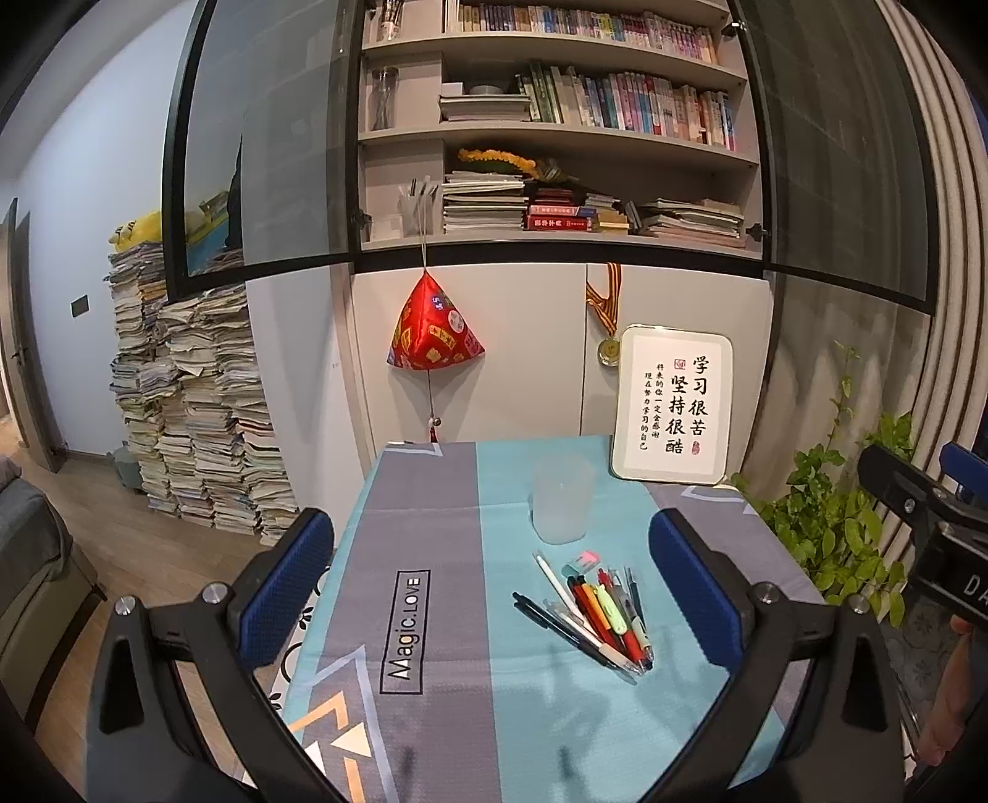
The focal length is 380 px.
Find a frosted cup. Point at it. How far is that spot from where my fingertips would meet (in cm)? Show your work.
Where the fingertips would meet: pixel (495, 502), depth ≈ 13.1 cm
Frosted cup: pixel (559, 501), depth ≈ 41.6 cm
Ahead = object depth - fingertip depth = 41.6 - 13.1 = 28.5 cm
Right of the fingertips ≈ 7.2 cm
Down from the fingertips ≈ 7.6 cm
Distance = √(ahead² + right² + down²) = √(28.5² + 7.2² + 7.6²) = 30.4 cm
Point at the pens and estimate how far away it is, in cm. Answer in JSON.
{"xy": [590, 618], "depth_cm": 32.8}
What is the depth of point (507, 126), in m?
0.671
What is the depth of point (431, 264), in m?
0.777
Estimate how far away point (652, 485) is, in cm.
54.2
